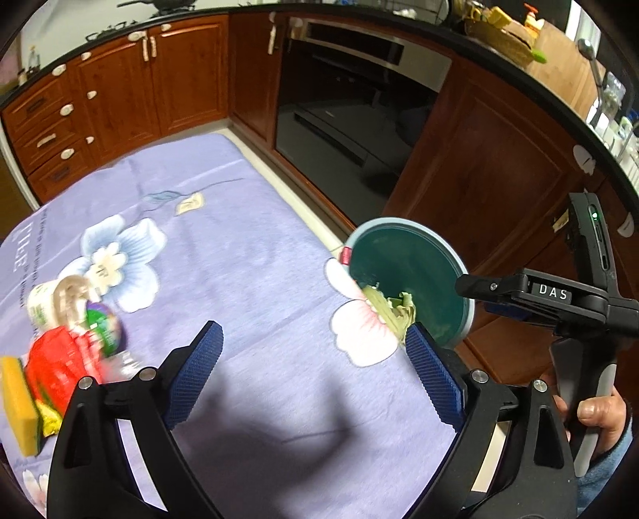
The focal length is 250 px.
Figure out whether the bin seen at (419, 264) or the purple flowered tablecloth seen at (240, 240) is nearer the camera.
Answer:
the purple flowered tablecloth
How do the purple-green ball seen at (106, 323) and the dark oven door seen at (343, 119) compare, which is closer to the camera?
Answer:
the purple-green ball
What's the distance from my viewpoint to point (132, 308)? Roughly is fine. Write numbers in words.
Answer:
twenty centimetres
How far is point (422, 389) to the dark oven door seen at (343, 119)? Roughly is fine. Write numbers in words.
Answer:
sixty-eight centimetres
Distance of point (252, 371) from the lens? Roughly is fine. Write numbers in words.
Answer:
nineteen centimetres
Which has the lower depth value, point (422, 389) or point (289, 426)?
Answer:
point (289, 426)
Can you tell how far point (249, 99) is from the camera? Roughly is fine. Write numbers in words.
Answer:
ninety-six centimetres
